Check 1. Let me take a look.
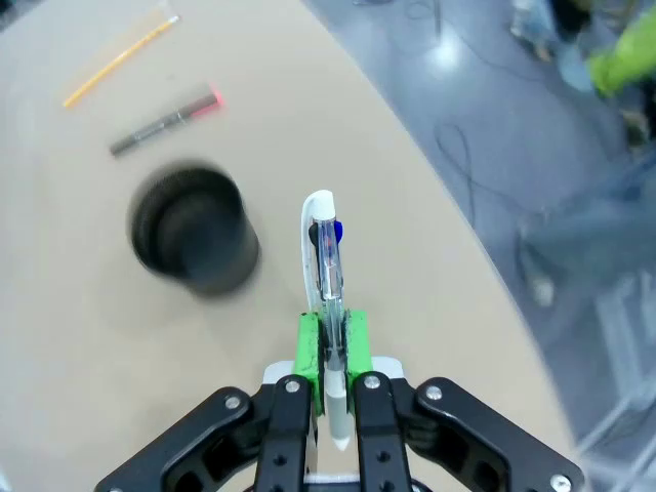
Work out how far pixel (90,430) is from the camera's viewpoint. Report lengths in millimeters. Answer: 278
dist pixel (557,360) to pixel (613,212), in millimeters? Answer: 652
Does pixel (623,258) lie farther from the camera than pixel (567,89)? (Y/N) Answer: N
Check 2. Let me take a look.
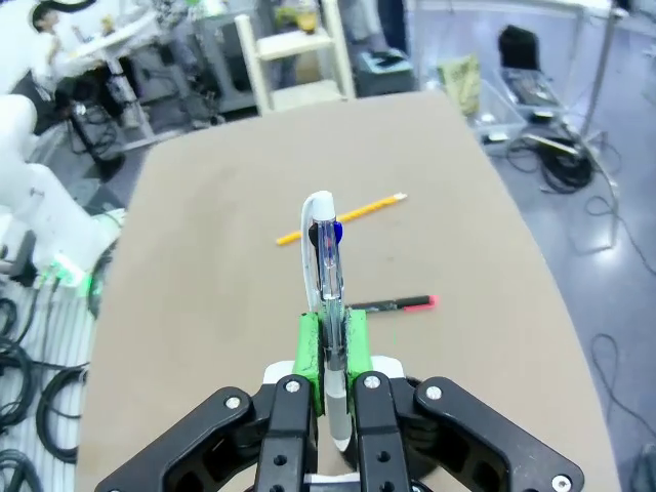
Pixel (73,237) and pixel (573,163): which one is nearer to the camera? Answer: pixel (73,237)
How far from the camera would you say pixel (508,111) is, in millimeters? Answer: 1853
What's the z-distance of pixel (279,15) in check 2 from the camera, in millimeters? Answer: 2932
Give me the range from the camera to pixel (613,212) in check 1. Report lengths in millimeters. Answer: 931
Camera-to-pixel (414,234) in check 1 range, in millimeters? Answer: 345
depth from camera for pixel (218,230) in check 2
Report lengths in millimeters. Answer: 509
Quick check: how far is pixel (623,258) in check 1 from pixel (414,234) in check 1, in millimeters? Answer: 1099
